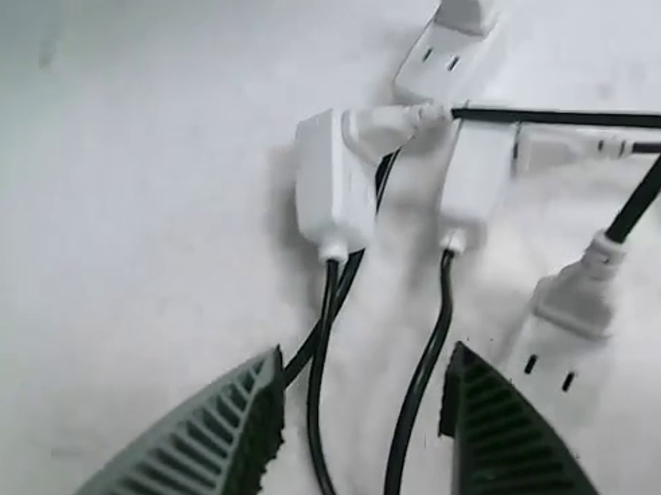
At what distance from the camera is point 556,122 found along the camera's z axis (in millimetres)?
196

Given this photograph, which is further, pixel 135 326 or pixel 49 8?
pixel 49 8

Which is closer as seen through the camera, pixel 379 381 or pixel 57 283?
pixel 379 381

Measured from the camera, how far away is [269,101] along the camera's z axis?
249 millimetres

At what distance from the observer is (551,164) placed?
0.697ft

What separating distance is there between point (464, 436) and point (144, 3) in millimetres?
255

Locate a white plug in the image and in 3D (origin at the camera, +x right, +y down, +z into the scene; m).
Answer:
[388, 125], at (0.020, -0.041, 0.208)

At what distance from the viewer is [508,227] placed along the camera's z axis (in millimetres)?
210

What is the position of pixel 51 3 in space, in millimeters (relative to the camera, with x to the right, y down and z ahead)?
(-135, -118, 292)

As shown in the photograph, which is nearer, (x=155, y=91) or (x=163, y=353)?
(x=163, y=353)

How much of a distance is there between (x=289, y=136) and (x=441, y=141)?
59 millimetres

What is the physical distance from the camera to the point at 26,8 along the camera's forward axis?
294 mm

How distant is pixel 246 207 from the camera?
0.769 feet

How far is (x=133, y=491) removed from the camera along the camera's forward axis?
0.283 feet

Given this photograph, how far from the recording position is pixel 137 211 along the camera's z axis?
9.58 inches

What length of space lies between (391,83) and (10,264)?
0.171 metres

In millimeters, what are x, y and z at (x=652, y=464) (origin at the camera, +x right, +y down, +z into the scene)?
(93, 63, 181)

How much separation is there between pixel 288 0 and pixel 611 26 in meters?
0.128
